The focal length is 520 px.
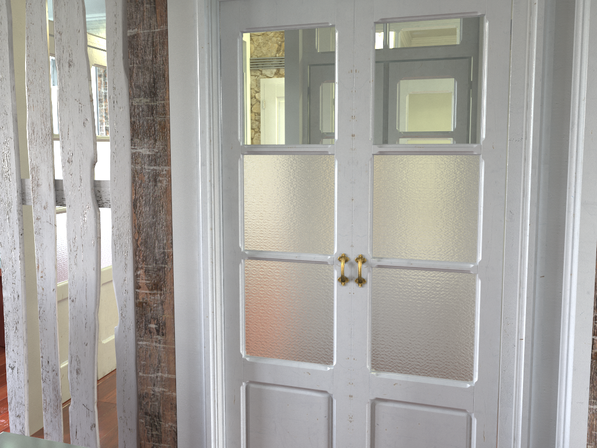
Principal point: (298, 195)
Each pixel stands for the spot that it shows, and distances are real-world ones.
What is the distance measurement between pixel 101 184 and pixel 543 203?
5.62ft

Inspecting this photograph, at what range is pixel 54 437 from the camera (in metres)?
2.37

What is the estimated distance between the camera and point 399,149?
1820 mm

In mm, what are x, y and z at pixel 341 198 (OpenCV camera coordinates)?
(159, 13, 1893)

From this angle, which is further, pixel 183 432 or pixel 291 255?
pixel 183 432

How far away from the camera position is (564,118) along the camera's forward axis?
1.62m

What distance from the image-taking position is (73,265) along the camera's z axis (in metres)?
2.26

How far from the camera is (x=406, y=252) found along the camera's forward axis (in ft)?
6.10

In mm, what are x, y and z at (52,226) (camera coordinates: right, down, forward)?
(-1084, 139, 2271)

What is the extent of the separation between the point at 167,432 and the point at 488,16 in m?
2.01

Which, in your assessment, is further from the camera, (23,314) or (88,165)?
(23,314)

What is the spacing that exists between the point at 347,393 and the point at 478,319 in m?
0.56

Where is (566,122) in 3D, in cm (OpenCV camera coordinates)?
(84, -23, 162)

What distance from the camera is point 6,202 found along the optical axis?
2.33 m

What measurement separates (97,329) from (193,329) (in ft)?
1.64

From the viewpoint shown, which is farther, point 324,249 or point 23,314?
point 23,314

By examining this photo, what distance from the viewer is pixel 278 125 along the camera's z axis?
1955 mm

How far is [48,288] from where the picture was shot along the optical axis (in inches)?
90.7

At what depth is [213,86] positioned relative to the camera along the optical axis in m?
1.96

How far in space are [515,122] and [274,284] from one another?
105 cm

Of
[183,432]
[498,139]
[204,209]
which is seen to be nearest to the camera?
[498,139]

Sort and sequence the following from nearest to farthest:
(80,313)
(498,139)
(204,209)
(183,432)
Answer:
(498,139) → (204,209) → (183,432) → (80,313)

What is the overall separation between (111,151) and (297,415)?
131 cm
